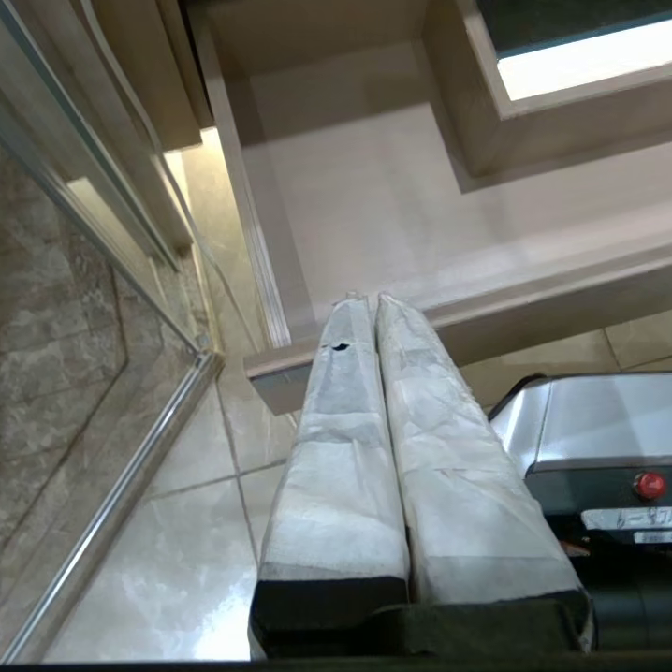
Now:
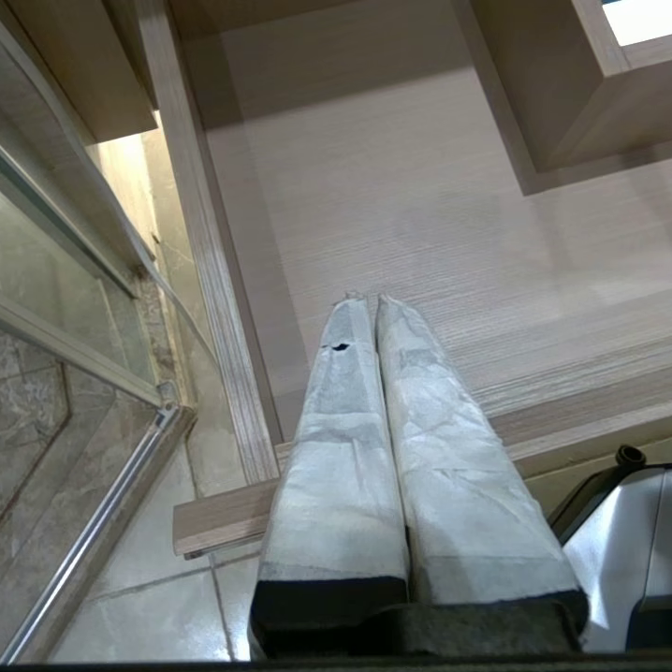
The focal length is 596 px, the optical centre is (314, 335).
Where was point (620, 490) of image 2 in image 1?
[523, 392]
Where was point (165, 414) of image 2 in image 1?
[202, 357]
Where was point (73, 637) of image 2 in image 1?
[132, 526]
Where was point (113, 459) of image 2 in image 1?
[163, 391]
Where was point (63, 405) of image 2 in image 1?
[122, 354]
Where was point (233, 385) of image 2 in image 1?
[272, 302]
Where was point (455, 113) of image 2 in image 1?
[414, 137]
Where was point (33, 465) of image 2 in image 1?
[100, 398]
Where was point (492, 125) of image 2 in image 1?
[440, 145]
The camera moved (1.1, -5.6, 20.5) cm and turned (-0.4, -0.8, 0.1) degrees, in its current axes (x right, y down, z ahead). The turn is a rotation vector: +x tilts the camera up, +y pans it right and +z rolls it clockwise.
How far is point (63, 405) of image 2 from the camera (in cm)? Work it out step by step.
In image 1: (122, 354)
Lens distortion: small
With the camera's turn undone = (122, 354) rotated by (0.4, 0.8, -0.1) degrees = (131, 350)
Disparity in x = 131 − 63 = 68 px
Pixels from centre = 131 − 314 = -183 px
Depth = (focal length × move right − pixels from centre × move ahead) ÷ disparity = (596 × 1.1 − (-183) × 20.5) ÷ 68 = (655.6 − (-3751.5)) ÷ 68 = 4407.1 ÷ 68 = 64.8 cm
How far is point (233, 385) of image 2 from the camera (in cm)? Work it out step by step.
In image 1: (272, 302)
Lens distortion: small
With the camera's turn undone = (272, 302) rotated by (0.4, 0.8, -0.1) degrees = (280, 298)
Disparity in y = 298 − 385 = -87 px
Pixels from centre = 298 − 335 = -37 px
Depth = (focal length × move down − pixels from centre × move ahead) ÷ disparity = (596 × (-5.6) − (-37) × 20.5) ÷ (-87) = (-3337.6 − (-758.5)) ÷ (-87) = -2579.1 ÷ (-87) = 29.6 cm
